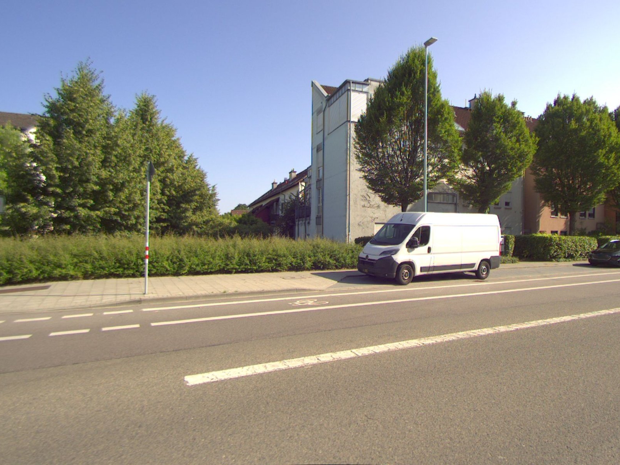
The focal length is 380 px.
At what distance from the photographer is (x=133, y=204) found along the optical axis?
18.0 meters

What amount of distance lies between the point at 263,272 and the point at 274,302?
5417mm

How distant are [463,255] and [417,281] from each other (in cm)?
258

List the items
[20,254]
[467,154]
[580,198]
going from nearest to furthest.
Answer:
1. [20,254]
2. [467,154]
3. [580,198]

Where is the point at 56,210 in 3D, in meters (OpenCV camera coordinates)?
(-10.60, -0.88, 16.80)

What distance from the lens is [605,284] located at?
11134 mm

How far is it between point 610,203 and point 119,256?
33.4 metres

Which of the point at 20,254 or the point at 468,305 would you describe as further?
the point at 20,254

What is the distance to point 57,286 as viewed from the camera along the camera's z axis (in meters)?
10.9

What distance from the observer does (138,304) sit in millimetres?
8951

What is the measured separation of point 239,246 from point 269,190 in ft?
143

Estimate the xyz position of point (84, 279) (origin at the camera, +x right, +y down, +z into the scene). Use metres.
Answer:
(-6.73, 1.36, 11.91)

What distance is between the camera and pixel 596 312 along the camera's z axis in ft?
22.8

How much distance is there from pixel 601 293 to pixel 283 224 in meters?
32.2

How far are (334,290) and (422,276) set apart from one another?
4747 mm

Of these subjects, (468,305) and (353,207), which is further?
(353,207)

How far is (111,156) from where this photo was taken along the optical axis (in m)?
17.0

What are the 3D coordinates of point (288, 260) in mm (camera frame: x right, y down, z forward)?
(-881, 1126, 15865)

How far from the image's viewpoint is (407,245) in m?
12.7

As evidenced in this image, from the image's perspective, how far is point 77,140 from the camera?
51.3 ft

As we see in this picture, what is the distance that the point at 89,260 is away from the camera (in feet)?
41.1

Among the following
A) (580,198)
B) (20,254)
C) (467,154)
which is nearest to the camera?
(20,254)

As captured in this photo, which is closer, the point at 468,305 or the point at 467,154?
the point at 468,305
